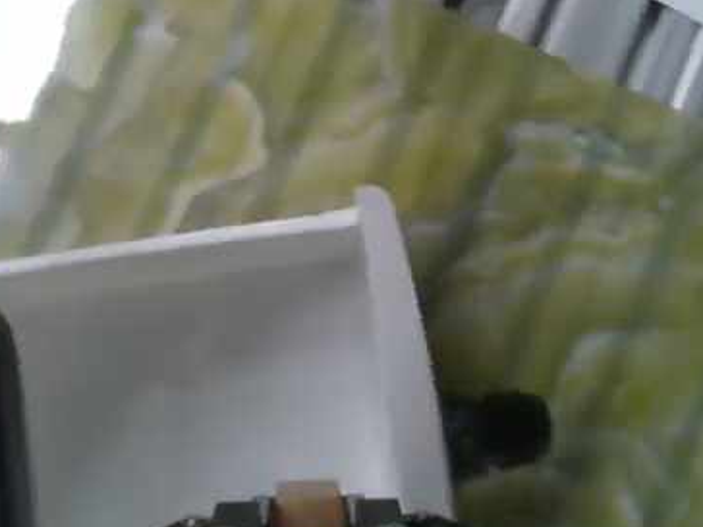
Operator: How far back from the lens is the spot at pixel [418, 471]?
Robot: 27.3 cm.
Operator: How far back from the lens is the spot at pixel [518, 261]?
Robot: 37.0 cm.
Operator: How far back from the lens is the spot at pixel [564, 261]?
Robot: 37.0 cm.
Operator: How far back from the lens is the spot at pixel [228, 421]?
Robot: 35.9 cm.
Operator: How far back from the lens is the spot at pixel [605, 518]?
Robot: 36.2 cm.
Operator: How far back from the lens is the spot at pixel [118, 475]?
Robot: 35.6 cm.
